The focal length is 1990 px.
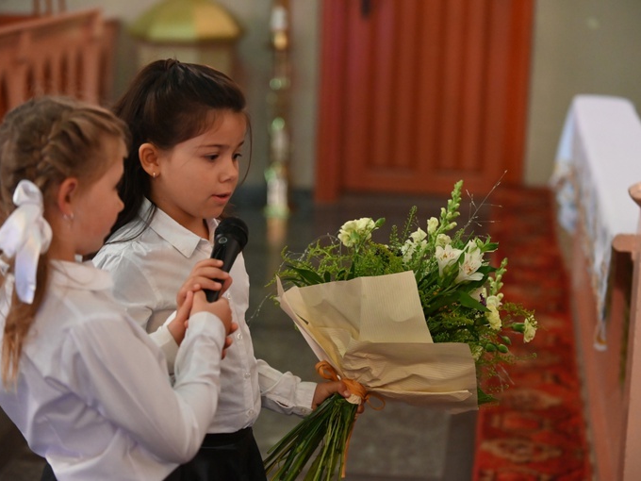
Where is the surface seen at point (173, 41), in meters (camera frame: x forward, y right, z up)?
(12.88, -0.95, 1.29)

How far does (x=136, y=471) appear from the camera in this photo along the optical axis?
108 inches

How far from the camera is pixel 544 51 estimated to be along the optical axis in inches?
552

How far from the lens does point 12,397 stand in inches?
108

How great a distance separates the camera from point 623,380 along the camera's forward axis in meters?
5.53

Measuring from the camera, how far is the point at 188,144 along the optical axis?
3274 mm

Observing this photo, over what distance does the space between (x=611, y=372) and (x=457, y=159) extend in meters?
8.33

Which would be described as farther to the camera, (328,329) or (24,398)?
(328,329)

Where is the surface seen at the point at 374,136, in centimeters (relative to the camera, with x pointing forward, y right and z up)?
(1441, 39, 76)

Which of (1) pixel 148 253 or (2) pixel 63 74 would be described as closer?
(1) pixel 148 253

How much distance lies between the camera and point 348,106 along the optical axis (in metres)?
14.3

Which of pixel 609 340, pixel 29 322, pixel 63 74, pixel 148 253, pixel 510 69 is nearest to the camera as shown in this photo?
pixel 29 322

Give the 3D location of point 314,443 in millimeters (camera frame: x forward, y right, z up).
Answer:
(3625, -11, -370)

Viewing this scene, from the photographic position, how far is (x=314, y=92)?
14.1 m

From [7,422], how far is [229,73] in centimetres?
683

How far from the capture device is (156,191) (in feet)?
11.2

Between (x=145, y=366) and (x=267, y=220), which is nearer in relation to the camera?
(x=145, y=366)

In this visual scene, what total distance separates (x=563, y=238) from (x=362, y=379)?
8433 mm

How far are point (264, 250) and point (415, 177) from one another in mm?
3314

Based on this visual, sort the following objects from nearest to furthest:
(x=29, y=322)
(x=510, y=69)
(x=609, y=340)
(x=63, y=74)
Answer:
(x=29, y=322)
(x=609, y=340)
(x=63, y=74)
(x=510, y=69)

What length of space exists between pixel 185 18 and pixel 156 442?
10426mm

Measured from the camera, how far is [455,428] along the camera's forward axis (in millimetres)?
6984

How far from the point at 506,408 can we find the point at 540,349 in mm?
1316
